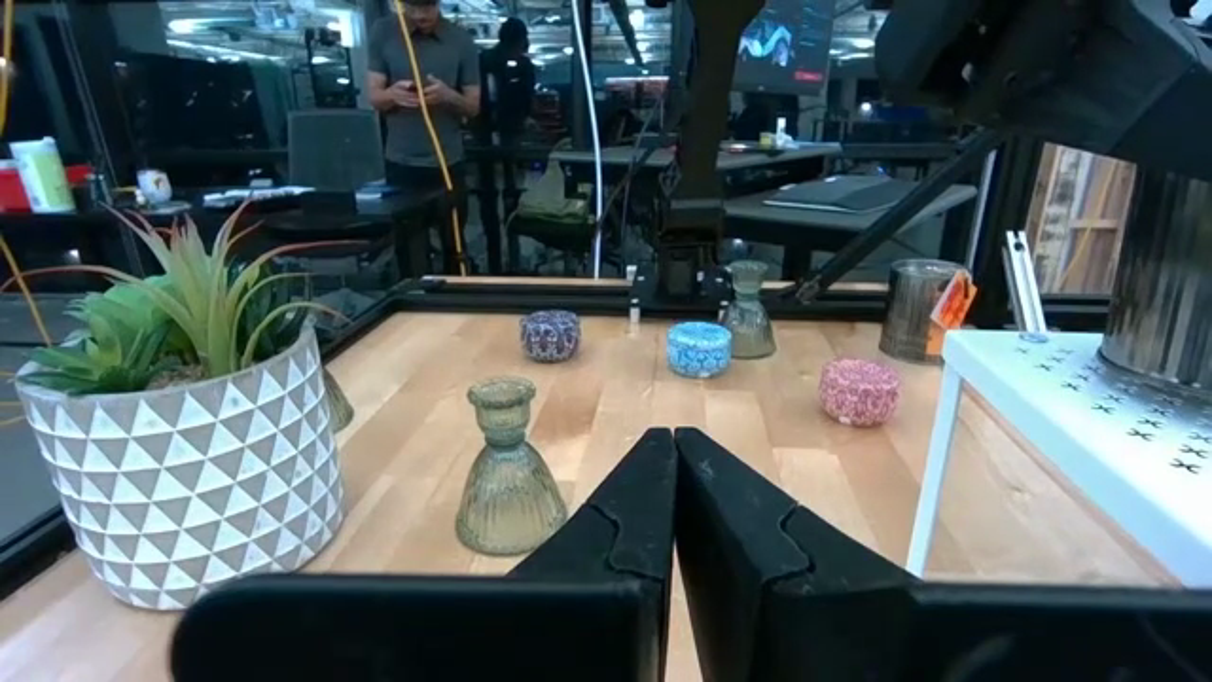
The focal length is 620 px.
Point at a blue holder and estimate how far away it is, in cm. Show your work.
Location: (701, 340)
Opposite edges: (667, 350), (730, 350)
Size in pixels = 730 - 667 = 63 px
Actual size ≈ 6.0 cm
Depth = focal length × actual size / size in pixels = 620 × 6.0 / 63 = 59.0 cm
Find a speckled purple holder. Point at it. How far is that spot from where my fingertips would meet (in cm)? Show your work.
Where the fingertips would meet: pixel (668, 455), depth ≈ 11.0 cm
Speckled purple holder: pixel (550, 324), depth ≈ 63.1 cm
Forward = object depth - fingertip depth = 63.1 - 11.0 = 52.1 cm
Right of the fingertips ≈ -7.3 cm
Down from the fingertips ≈ -4.3 cm
Distance = √(forward² + right² + down²) = √(52.1² + (-7.3)² + (-4.3)²) = 52.8 cm
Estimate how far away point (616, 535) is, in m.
0.066
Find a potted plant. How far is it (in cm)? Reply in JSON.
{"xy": [178, 413], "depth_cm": 28.3}
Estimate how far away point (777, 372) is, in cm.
61.1
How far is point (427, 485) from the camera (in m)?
0.432
